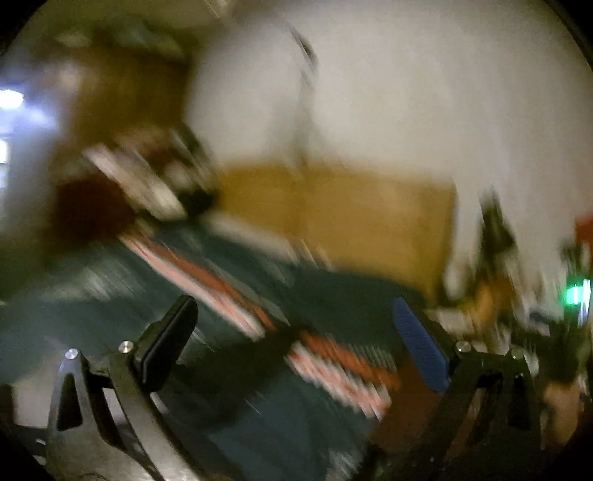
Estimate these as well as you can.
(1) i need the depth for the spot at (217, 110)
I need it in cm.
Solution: 172 cm
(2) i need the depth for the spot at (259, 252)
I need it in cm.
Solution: 124 cm
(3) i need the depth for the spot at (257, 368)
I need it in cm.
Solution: 57 cm
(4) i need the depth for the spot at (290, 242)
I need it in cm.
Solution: 140 cm
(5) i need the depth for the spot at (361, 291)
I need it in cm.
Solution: 83 cm
